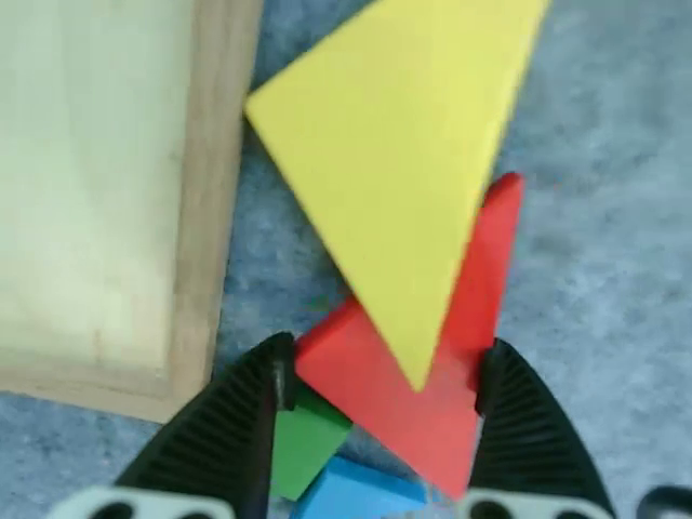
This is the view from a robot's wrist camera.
Estimate depth: the yellow triangle at column 406, row 162.
1) 88mm 2) 52mm
1
How far are the yellow triangle at column 406, row 162 and the red triangle at column 433, row 427 from each other?
1) 124mm 2) 225mm 3) 68mm 4) 409mm
3
How do the surface at column 161, row 110 and the surface at column 650, row 319 compare, which is closer to the camera?
1) the surface at column 161, row 110 2) the surface at column 650, row 319
1
What's the z-distance of the red triangle at column 433, row 427 from the camera?
1) 120mm 2) 77mm
1
distance camera the surface at column 280, row 478
1) 65mm 2) 142mm
2
